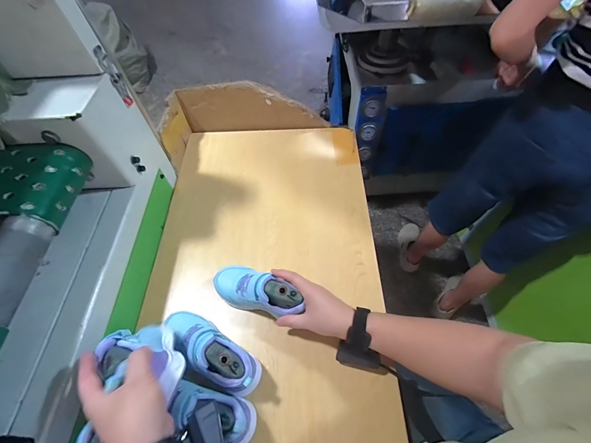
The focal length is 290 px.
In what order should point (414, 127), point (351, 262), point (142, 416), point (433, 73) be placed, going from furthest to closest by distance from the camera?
1. point (414, 127)
2. point (433, 73)
3. point (351, 262)
4. point (142, 416)

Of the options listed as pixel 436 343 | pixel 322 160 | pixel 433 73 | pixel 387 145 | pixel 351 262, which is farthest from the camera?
pixel 387 145

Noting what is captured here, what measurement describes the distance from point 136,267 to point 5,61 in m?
0.39

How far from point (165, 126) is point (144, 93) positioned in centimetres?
197.8

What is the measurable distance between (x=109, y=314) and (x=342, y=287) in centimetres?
40.8

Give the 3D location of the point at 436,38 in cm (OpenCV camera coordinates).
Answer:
(51.6, -67.2, 105.8)

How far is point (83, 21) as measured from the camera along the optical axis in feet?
1.45

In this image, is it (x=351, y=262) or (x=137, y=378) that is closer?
(x=137, y=378)

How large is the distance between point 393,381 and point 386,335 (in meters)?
0.10

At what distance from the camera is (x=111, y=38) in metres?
1.98

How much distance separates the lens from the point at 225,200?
694 mm

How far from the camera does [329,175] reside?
71.9cm

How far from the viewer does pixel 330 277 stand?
57.5 centimetres

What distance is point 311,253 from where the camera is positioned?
0.61 m

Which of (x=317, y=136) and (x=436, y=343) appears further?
(x=317, y=136)

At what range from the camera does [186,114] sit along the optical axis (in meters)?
0.80

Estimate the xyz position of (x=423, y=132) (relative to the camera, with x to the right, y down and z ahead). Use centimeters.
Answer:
(54.3, -37.6, 122.5)

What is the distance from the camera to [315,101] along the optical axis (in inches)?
84.04

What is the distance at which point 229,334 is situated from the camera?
0.53 meters

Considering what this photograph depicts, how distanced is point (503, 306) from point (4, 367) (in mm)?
1352

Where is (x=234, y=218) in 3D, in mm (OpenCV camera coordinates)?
(-142, -6, 672)

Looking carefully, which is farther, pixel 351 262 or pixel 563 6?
pixel 563 6

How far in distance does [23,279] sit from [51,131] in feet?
0.76
